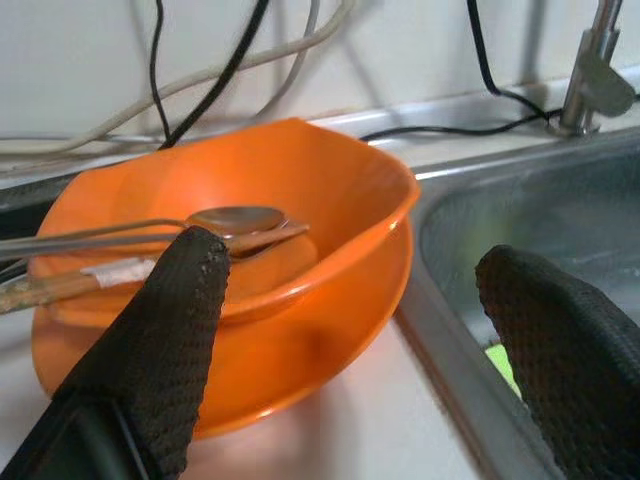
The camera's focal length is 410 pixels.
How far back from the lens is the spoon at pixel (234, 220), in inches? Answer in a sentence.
The spoon at pixel (234, 220) sits 9.9 in from the camera.
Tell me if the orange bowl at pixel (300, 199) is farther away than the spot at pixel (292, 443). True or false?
true
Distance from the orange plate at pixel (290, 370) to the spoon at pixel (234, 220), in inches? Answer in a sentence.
Measured in 3D, the distance from the spoon at pixel (234, 220) to the orange plate at pixel (290, 370) is 4.4 in.
